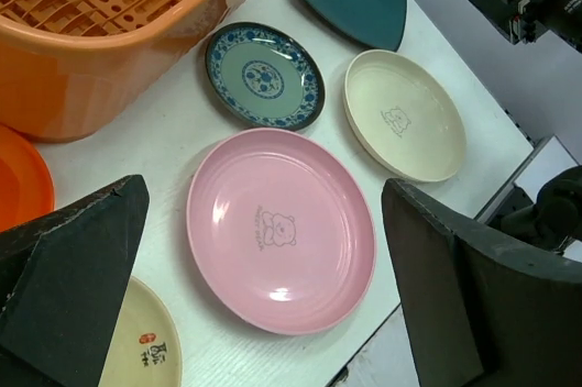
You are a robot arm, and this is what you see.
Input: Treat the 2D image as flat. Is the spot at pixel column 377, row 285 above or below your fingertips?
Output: The spot at pixel column 377, row 285 appears below the fingertips in the 2D image.
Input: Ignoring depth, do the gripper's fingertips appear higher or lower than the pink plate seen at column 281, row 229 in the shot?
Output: In the shot, the gripper's fingertips appear higher than the pink plate seen at column 281, row 229.
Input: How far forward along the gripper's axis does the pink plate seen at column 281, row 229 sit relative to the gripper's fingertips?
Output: Still 11.9 cm.
